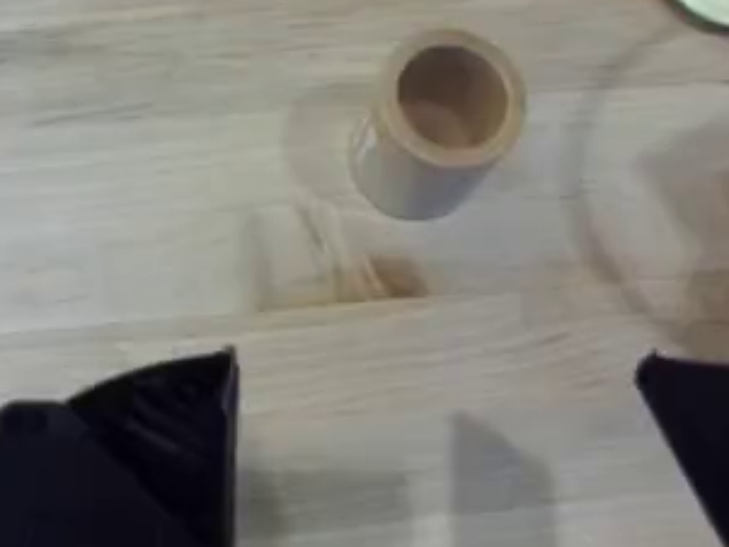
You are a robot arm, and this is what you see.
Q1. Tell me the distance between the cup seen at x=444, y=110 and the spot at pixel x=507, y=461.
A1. 14.8 centimeters.

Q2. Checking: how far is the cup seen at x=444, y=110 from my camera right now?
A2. 38.0 centimeters.

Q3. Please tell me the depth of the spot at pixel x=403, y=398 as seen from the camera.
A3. 36.8 centimeters.

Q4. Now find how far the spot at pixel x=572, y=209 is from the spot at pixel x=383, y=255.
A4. 8.9 centimeters.

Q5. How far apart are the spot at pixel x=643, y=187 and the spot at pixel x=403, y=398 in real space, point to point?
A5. 15.0 centimeters.

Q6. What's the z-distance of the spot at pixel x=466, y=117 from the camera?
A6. 37.5 centimeters.

